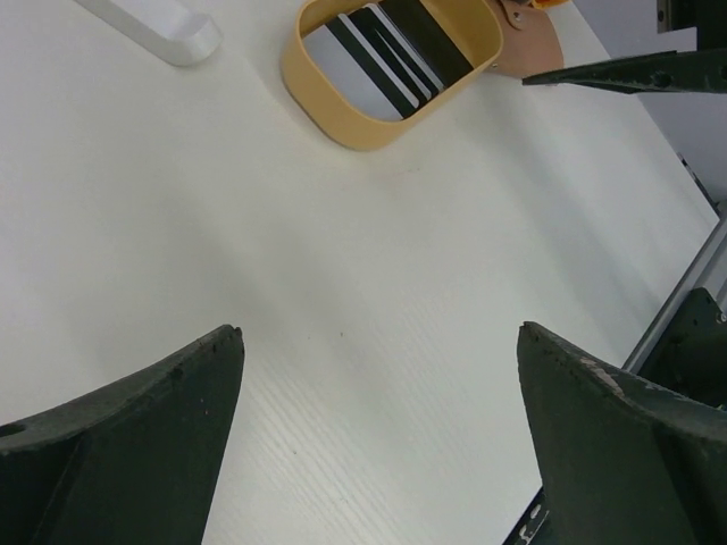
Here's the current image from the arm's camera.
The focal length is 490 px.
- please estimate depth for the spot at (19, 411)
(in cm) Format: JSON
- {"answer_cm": 22.8}
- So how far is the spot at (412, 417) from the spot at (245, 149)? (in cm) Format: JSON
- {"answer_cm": 20.0}
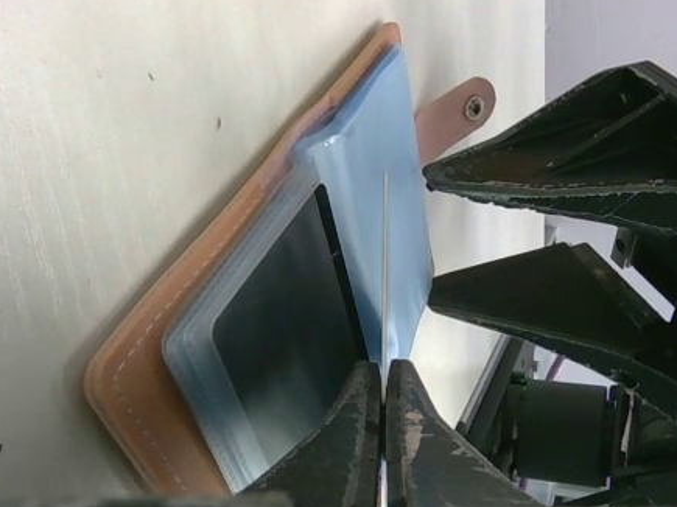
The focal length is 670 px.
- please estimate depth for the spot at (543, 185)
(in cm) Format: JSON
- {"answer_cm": 20.6}
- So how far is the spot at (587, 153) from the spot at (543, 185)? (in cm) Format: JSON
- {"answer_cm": 2.0}
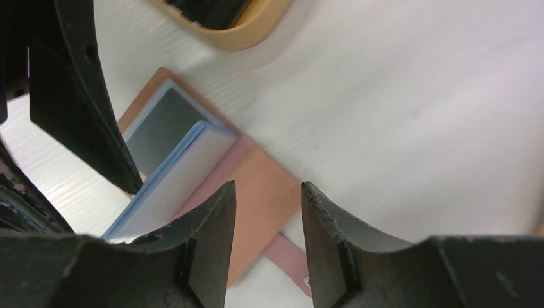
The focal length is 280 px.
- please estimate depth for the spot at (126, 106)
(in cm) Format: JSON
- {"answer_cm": 23.3}
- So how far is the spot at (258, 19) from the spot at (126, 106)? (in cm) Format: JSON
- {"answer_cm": 13.4}
